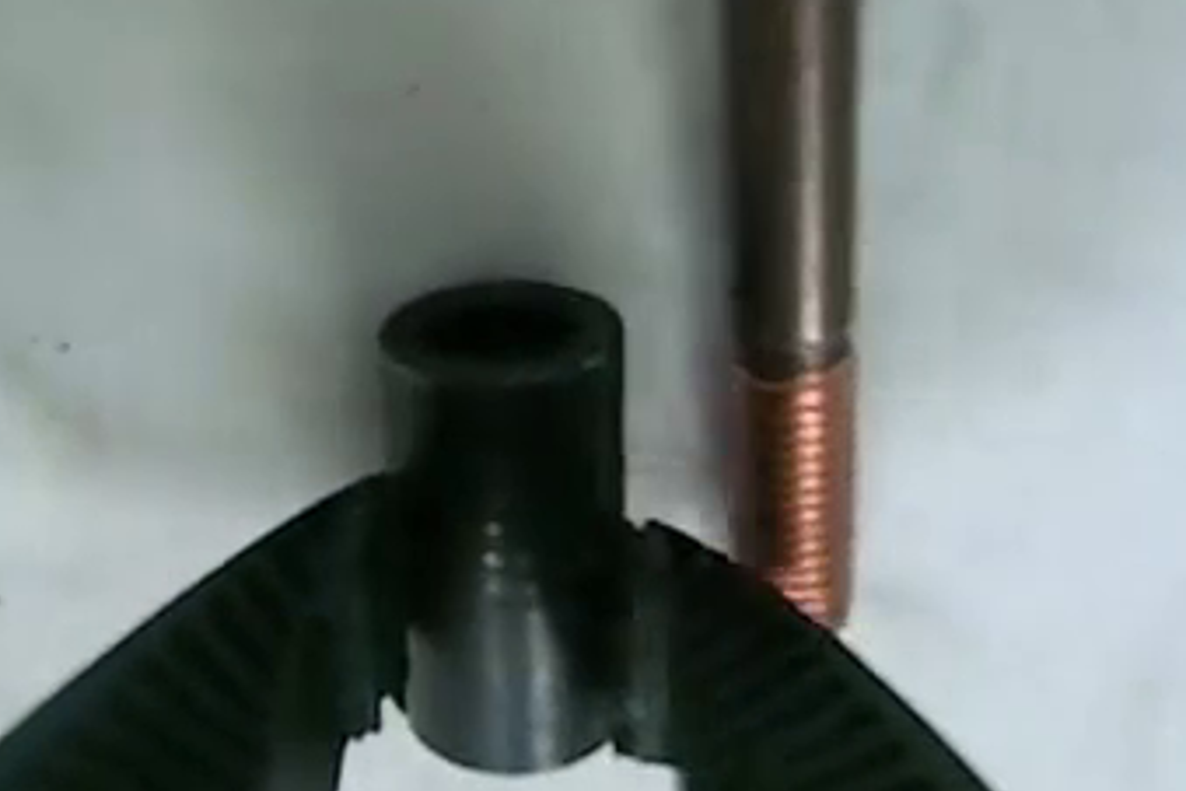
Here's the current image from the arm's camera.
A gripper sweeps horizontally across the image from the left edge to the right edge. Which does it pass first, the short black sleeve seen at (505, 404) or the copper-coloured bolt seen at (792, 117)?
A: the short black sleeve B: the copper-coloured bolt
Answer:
A
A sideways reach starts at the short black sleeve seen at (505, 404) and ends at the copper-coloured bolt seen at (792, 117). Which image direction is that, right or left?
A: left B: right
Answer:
B
